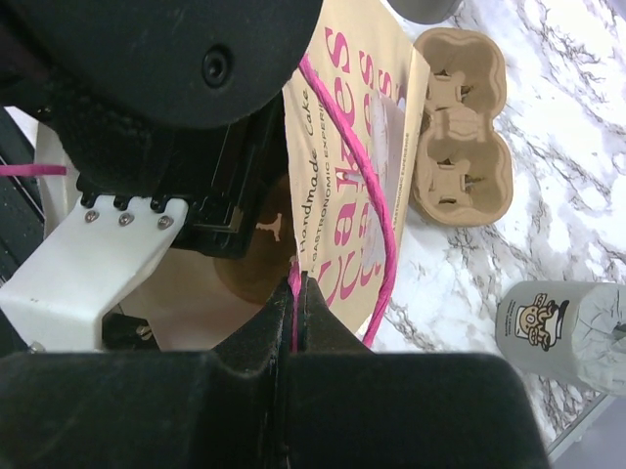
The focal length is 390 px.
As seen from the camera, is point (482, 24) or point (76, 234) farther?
point (482, 24)

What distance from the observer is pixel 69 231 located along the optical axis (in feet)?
0.501

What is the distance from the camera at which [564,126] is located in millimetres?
488

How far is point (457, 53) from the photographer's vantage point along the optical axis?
0.425 meters

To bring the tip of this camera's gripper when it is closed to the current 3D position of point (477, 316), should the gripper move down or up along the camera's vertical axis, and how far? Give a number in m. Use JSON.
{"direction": "down", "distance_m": 0.072}

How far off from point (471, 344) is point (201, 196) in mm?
394

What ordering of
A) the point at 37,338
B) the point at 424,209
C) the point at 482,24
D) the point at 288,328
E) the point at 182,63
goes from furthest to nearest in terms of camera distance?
the point at 482,24 > the point at 424,209 > the point at 37,338 > the point at 288,328 > the point at 182,63

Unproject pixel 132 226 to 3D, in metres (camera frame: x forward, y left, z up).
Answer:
(0.148, 0.071, 0.004)

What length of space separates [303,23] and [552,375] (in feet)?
1.392

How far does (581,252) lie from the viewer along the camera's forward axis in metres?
0.469

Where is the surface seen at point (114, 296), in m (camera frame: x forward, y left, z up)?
(0.130, 0.068, -0.020)

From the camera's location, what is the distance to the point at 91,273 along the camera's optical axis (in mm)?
137

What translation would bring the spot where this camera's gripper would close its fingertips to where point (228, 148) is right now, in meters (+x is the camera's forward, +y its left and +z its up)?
(0.000, 0.028, 0.054)

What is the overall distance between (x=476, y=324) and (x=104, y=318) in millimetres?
410

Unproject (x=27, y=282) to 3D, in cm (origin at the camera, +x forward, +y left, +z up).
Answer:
(14.0, 10.6, -1.7)

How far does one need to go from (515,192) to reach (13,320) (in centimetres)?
49.1

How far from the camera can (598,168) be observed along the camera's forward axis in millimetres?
487

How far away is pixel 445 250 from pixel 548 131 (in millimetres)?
212

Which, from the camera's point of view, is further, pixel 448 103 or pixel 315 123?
pixel 448 103

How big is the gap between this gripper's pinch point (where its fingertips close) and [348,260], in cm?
4.6

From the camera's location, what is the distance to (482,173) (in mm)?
420

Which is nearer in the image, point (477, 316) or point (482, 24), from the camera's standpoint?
point (477, 316)

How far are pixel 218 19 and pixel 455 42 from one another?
0.434 meters

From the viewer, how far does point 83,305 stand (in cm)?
12.9

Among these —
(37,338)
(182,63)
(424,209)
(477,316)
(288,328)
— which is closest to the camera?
(182,63)

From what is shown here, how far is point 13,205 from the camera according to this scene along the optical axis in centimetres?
39.0

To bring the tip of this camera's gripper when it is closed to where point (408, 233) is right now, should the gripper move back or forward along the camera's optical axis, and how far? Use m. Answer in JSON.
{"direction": "forward", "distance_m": 0.294}
